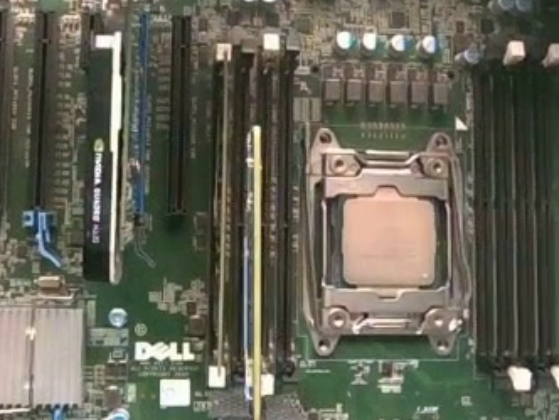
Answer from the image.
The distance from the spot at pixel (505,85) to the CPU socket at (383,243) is 9.9 cm.
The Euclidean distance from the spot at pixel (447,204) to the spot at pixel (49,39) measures 19.6 cm.
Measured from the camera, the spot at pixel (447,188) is 31.7 cm away.
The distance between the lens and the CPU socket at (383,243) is 31.0 cm.
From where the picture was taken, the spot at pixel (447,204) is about 31.8 cm away.
